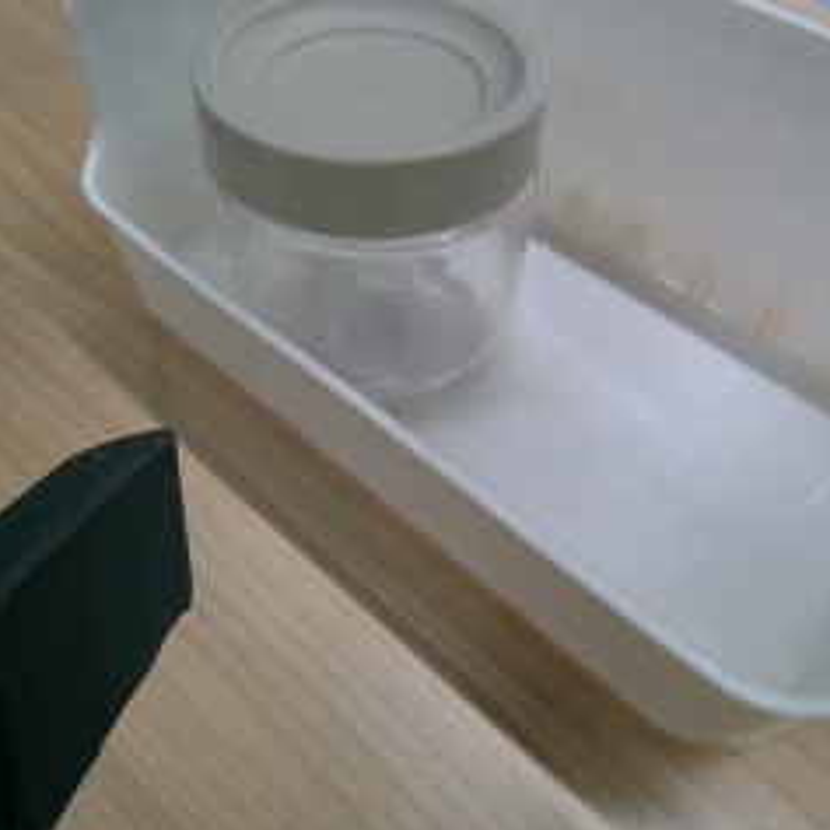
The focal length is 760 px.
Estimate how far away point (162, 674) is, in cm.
17.4
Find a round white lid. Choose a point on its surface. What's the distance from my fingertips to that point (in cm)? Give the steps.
Where the fingertips would meet: pixel (514, 464), depth ≈ 11.2 cm
Round white lid: pixel (369, 96), depth ≈ 16.9 cm
Ahead = object depth − fingertip depth = 16.9 − 11.2 = 5.7 cm
Right of the fingertips ≈ -2.8 cm
Down from the fingertips ≈ -7.9 cm
Distance = √(ahead² + right² + down²) = √(5.7² + (-2.8)² + (-7.9)²) = 10.1 cm
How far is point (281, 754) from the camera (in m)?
0.165
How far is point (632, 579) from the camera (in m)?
0.193
